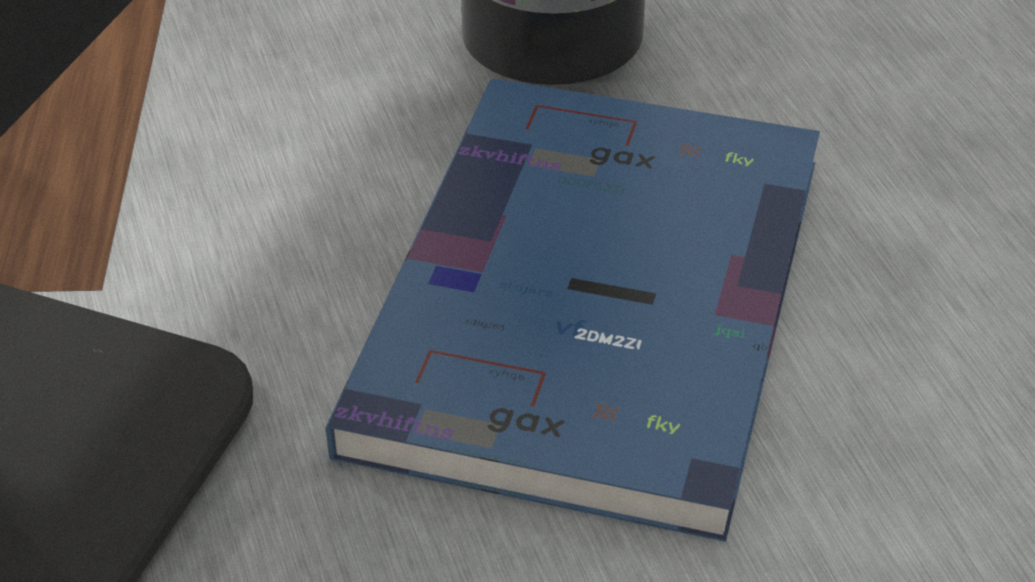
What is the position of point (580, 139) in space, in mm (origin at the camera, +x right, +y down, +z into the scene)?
(27, -65, 753)

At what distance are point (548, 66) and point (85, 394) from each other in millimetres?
271

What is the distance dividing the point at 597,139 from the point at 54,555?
0.292 m

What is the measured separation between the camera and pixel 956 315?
2.296ft

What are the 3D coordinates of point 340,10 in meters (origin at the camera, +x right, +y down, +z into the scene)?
(-0.087, -0.138, 0.857)

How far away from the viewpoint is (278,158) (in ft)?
2.541

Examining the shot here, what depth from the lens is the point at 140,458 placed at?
2.079 ft

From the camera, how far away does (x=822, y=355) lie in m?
0.684

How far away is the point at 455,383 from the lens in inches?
25.54

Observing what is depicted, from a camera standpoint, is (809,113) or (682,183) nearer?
(682,183)

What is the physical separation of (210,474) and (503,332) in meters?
0.122

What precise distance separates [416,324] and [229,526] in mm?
107

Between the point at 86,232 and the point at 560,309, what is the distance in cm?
21.1

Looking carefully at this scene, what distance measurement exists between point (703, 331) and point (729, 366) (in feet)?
0.068

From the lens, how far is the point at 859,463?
0.644 m

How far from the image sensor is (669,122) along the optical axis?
762 millimetres

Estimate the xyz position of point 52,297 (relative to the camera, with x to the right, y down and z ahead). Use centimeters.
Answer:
(-18.9, 0.3, 71.0)

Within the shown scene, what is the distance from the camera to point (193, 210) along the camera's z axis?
0.749 m

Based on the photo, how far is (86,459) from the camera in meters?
0.634

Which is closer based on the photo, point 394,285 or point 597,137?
point 394,285

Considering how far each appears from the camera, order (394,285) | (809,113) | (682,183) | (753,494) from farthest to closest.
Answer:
1. (809,113)
2. (682,183)
3. (394,285)
4. (753,494)

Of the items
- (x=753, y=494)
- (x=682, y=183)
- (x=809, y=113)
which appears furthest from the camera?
(x=809, y=113)

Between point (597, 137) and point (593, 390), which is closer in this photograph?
point (593, 390)
